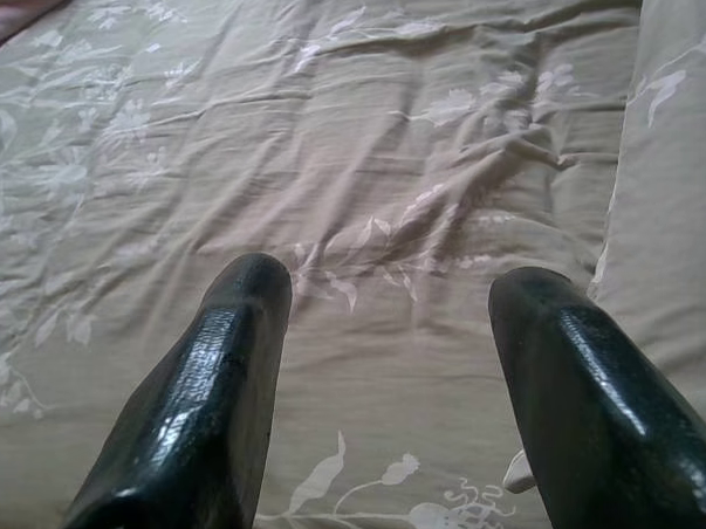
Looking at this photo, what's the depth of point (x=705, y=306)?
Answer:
27.8 cm
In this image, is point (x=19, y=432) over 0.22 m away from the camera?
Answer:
yes
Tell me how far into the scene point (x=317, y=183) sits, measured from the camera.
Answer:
53.2 cm
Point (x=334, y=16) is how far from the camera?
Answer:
68.3 cm
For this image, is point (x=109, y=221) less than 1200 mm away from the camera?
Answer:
yes
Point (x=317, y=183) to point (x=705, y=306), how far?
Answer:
37.5 cm
